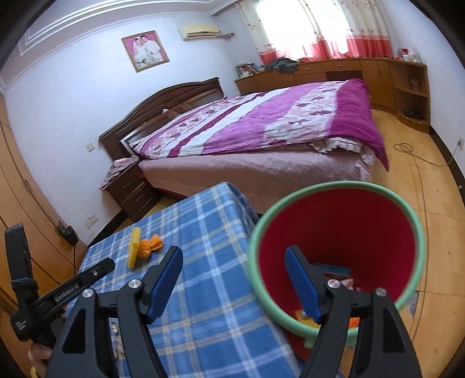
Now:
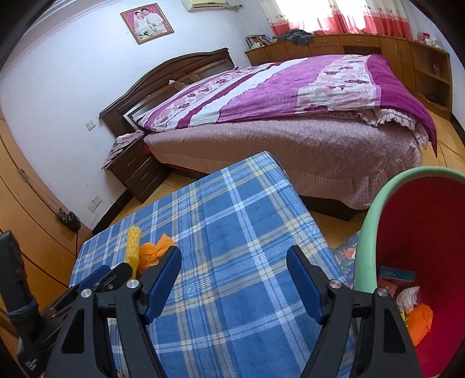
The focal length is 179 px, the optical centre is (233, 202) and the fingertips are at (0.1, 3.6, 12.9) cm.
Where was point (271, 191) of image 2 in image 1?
[220, 208]
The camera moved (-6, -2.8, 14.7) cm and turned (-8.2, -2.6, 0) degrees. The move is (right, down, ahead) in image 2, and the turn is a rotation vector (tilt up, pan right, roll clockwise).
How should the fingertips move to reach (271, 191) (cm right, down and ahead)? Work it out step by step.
Match in image 1: (220, 208)
Lens distortion: small
Corrected for the turn = (220, 208) rotated by (8.2, 2.6, 0) degrees = (228, 182)
Parallax in x = 228 - 271 = -43 px
Pixels from centre = 228 - 233 = -5 px
Depth = (focal length * move right - pixels from centre * move ahead) / parallax = (179 * (-6) - (-5) * 14.7) / (-43) = (-1074 - (-73.5)) / (-43) = -1000.5 / (-43) = 23.3 cm
Right of the camera ~ 5.1 cm
Down from the camera ~ -1.4 cm
From the fingertips = (right, down, depth) - fingertips = (5.1, -1.4, 23.3) - (0.1, 3.6, 12.9) = (5.0, -5.0, 10.4) cm
Would the fingertips close on that exact spot? no
